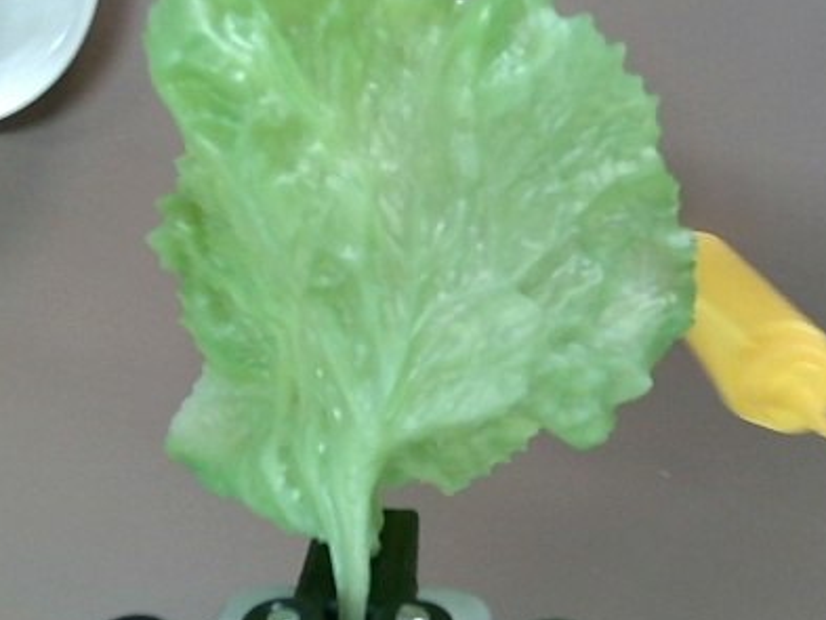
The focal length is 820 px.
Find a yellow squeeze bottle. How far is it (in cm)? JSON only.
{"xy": [772, 366], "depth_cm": 32.1}
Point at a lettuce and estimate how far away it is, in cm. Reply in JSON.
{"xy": [427, 249], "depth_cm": 13.7}
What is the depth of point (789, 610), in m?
0.532
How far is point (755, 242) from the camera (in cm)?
45.7
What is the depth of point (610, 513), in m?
0.518
